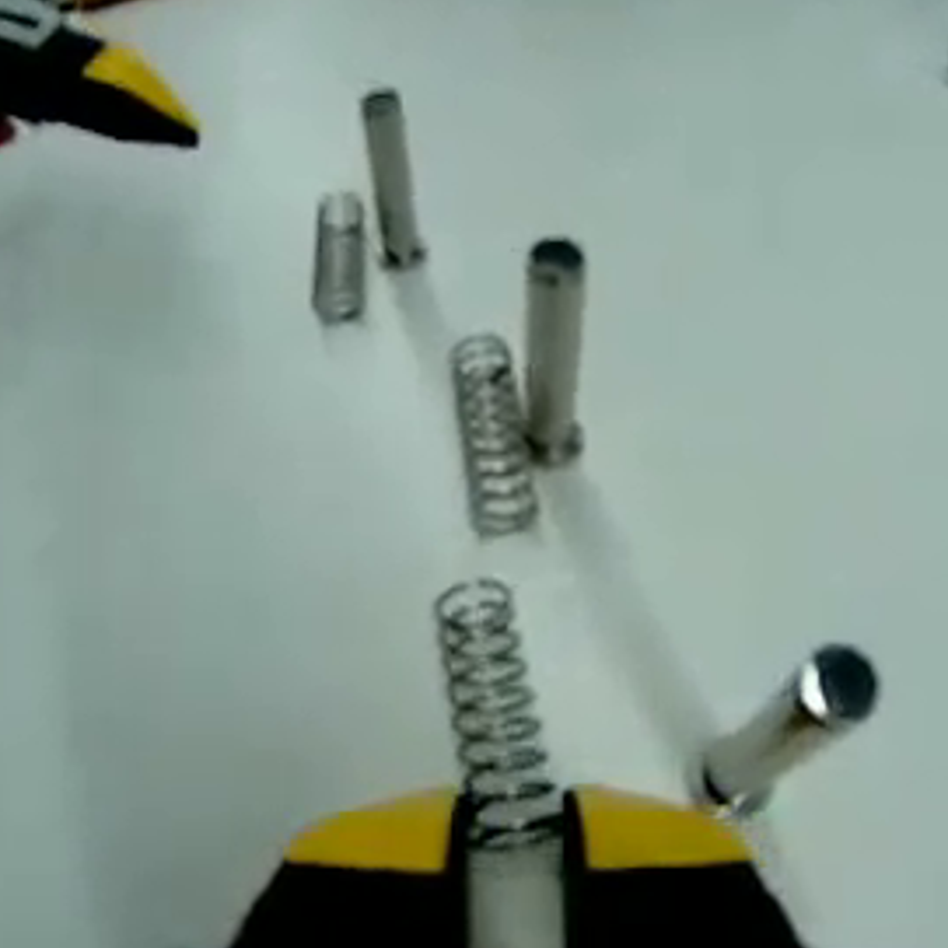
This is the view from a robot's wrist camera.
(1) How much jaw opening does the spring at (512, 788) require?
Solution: 1.7 cm.
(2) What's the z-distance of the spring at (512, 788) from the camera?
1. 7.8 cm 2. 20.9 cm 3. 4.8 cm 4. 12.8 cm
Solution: 4
